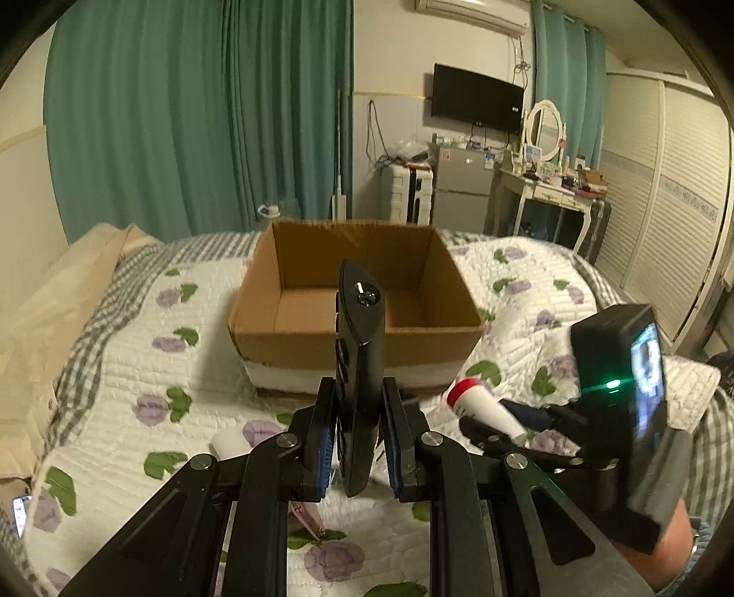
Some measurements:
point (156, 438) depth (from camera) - 20cm
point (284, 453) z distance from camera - 7cm
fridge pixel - (464, 183)
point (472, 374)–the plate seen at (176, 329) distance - not found
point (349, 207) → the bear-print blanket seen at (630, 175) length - no bear-print blanket visible
